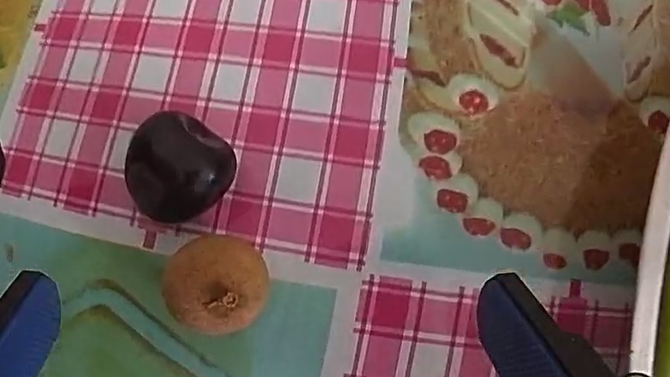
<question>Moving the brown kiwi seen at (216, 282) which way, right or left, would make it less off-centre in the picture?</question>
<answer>right</answer>
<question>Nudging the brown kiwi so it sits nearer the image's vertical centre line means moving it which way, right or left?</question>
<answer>right</answer>
